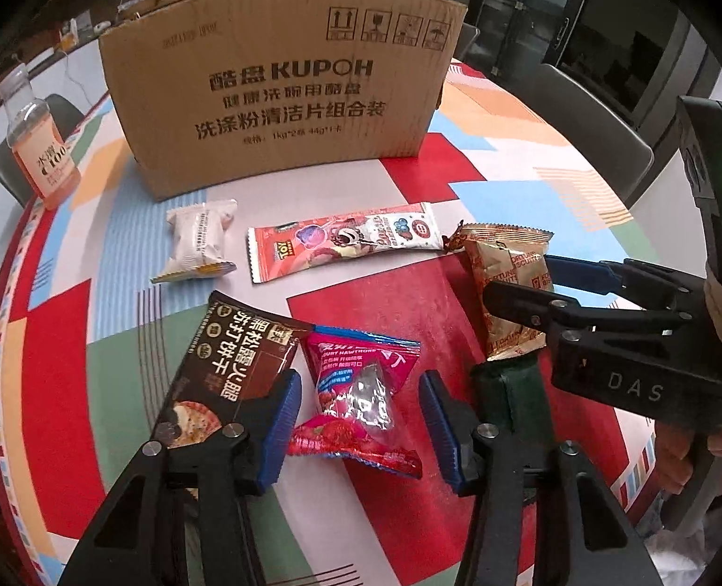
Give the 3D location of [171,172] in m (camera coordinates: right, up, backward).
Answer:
(-0.139, 0.090, -0.165)

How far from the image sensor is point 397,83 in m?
0.162

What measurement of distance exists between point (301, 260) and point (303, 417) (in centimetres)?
8.6

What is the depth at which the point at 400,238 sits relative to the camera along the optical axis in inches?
6.94

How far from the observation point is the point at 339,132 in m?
0.192

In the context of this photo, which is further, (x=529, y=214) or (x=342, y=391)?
(x=529, y=214)

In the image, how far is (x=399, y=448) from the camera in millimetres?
101

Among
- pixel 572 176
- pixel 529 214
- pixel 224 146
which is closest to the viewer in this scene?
pixel 224 146

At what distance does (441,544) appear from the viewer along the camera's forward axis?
10.1cm

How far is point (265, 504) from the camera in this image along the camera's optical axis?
0.105 m

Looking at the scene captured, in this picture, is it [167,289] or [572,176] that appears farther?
[572,176]

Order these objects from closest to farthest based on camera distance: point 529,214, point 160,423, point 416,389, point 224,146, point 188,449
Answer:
point 188,449 < point 160,423 < point 416,389 < point 224,146 < point 529,214

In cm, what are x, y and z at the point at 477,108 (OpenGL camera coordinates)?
(17.3, 27.7, -34.1)

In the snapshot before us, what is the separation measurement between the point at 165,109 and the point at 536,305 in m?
0.232

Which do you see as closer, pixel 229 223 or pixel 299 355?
pixel 299 355

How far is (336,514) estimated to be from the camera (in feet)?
0.352

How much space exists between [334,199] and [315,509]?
0.193 meters

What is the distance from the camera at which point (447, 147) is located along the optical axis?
0.260m

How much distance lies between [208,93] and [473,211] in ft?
0.691

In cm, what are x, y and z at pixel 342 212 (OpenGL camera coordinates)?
(-1.3, 5.6, -19.5)

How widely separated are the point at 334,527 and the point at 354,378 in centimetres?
7.8

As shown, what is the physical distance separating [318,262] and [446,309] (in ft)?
0.265

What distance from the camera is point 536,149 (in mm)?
308
